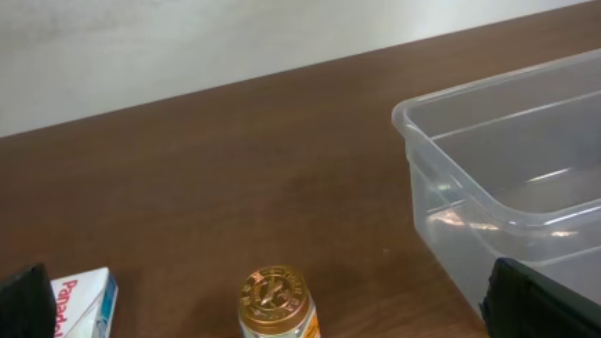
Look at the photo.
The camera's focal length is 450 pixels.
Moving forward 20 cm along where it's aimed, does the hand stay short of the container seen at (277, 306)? no
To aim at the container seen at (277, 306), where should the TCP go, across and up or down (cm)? right 0.2 cm / down 11.7 cm
